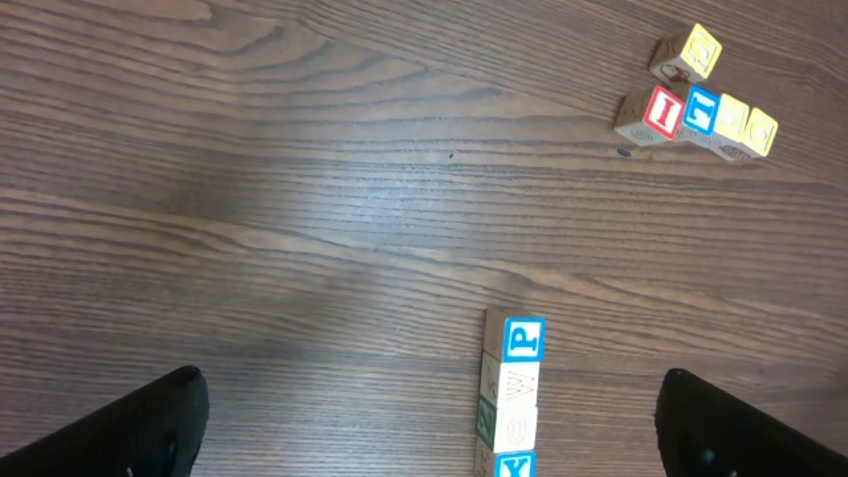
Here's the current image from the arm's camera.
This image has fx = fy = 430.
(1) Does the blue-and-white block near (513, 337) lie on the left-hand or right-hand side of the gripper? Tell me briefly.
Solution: Right, as far as I can tell.
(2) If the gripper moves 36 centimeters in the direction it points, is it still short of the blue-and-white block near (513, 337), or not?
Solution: no
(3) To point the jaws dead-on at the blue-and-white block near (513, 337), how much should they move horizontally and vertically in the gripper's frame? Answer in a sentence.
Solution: You'd move 5.7 centimeters right and 10.7 centimeters down.
